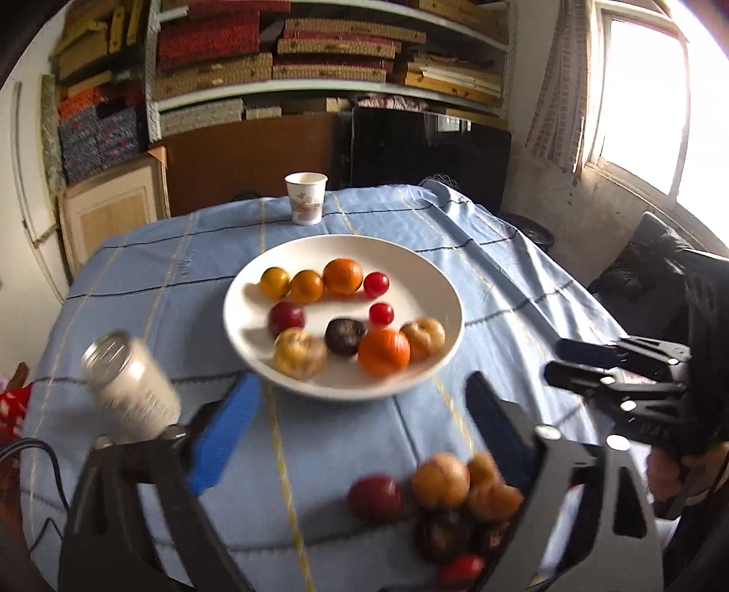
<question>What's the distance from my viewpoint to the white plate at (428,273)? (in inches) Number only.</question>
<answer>14.0</answer>
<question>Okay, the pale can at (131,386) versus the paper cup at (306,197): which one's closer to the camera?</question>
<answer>pale can</answer>
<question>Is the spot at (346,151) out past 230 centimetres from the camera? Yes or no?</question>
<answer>No.</answer>
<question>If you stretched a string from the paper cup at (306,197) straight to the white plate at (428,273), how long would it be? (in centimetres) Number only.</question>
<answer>25.3</answer>
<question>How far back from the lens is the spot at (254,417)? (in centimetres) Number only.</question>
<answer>21.8</answer>
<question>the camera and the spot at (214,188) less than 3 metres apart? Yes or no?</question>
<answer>Yes.</answer>
